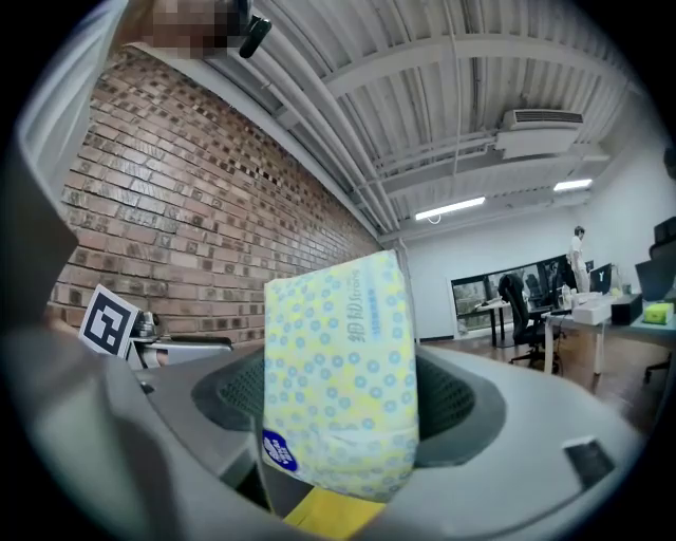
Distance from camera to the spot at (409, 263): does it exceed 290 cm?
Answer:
Yes
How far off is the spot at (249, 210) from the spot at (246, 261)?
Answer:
30 cm
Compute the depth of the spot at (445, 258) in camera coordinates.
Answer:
340 cm
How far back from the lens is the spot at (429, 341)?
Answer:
326 cm
